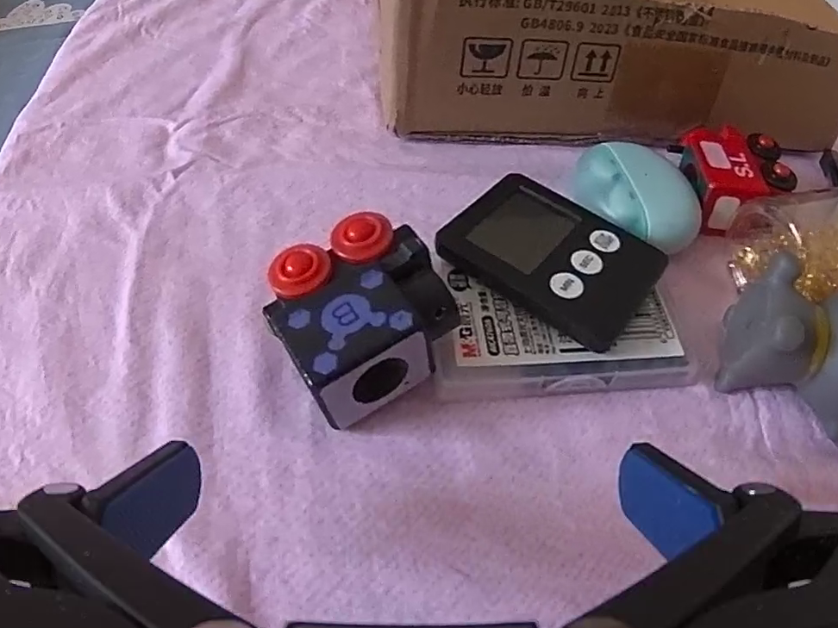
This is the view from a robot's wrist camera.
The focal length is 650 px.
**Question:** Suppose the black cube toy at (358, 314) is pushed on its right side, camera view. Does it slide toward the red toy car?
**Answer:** No

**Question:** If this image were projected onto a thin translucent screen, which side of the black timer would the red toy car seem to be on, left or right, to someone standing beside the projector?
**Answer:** Right

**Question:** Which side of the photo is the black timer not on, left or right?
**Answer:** Left

